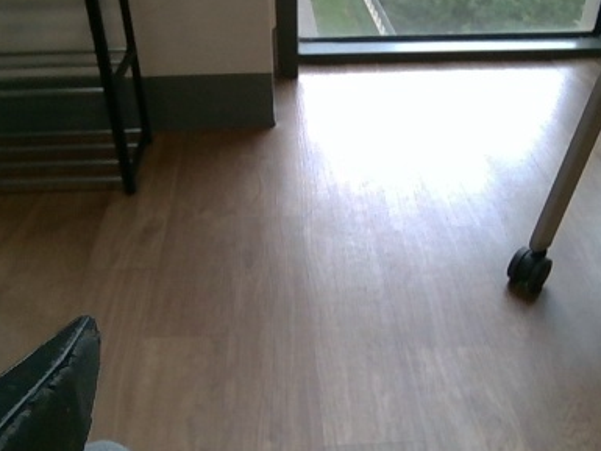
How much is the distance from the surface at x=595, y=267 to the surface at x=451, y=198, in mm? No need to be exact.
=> 254
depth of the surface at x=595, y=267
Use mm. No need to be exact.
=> 887
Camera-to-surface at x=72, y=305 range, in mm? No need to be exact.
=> 840
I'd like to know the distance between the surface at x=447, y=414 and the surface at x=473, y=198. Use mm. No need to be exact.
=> 455
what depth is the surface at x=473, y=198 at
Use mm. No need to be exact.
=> 1044
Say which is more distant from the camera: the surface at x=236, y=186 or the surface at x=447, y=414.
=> surface at x=236, y=186
